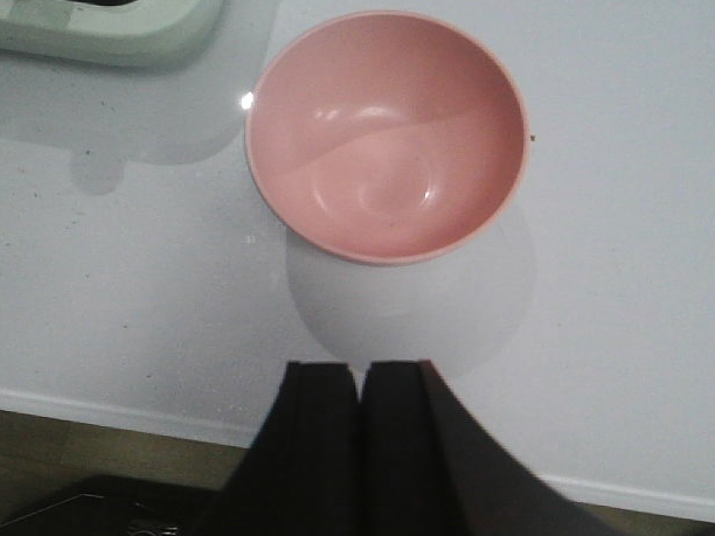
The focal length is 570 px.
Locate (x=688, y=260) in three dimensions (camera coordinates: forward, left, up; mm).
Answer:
(317, -179, 4)

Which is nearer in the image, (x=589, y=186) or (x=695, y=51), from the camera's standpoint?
(x=589, y=186)

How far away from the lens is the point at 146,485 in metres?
0.907

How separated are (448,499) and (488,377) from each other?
0.229m

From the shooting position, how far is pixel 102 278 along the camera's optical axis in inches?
12.17

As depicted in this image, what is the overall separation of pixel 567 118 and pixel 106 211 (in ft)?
0.889

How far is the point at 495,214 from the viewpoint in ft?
0.831

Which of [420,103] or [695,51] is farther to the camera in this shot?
[695,51]

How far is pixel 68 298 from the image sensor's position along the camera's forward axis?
30.5cm

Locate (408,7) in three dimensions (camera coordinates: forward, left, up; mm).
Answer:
(364, -32, 166)

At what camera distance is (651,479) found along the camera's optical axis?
0.285 meters

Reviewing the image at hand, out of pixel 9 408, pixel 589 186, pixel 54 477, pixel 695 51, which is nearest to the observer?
pixel 9 408

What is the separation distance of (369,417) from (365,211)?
0.225 metres

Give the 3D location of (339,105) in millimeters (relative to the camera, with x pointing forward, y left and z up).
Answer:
(326, 10, 93)

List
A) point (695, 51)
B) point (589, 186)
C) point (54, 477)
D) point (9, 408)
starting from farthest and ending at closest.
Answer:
point (54, 477) > point (695, 51) > point (589, 186) > point (9, 408)

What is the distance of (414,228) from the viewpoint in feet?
0.998

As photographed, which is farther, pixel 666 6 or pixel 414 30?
pixel 666 6

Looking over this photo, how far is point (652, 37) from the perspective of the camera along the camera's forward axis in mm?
360

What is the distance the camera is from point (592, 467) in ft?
0.937

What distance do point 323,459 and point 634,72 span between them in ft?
1.155

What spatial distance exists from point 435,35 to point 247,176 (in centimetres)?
12.8

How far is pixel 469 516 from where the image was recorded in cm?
6.9

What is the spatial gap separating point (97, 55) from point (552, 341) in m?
0.285
